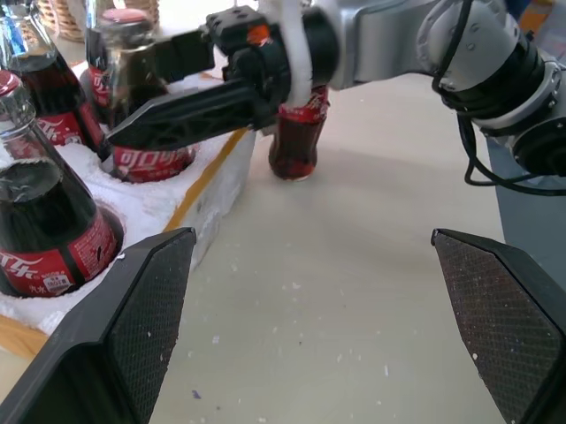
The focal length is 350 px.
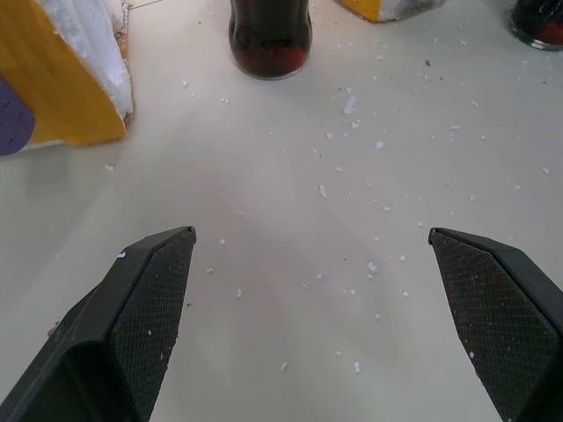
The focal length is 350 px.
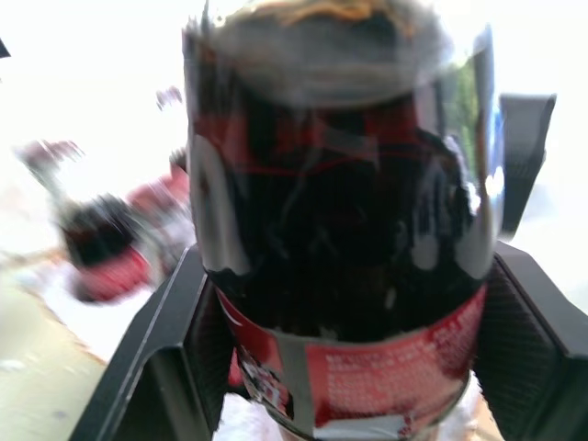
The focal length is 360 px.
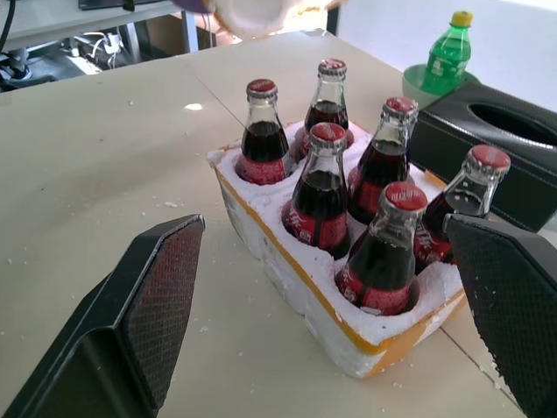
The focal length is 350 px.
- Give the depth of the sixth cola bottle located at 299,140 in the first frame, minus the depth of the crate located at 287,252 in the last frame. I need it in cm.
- 7.6 centimeters.
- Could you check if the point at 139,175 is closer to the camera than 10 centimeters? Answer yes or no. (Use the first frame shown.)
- No.
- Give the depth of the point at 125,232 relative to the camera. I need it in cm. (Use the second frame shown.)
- 18.2 centimeters.
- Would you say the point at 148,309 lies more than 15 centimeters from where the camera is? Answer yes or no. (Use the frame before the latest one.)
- No.
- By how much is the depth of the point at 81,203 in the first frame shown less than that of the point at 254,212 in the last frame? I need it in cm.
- 13.0 centimeters.
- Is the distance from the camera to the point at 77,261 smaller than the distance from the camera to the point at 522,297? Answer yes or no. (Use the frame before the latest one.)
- No.
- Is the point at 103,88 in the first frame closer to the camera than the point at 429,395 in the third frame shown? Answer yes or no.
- No.
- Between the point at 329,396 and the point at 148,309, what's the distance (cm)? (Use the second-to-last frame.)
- 3.4 centimeters.
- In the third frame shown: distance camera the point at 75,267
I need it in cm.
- 21.9 centimeters.
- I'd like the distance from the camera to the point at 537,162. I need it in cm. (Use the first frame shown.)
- 26.1 centimeters.
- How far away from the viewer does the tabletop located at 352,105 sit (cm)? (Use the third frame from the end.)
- 22.6 centimeters.
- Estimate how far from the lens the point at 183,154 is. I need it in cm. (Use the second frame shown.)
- 20.7 centimeters.
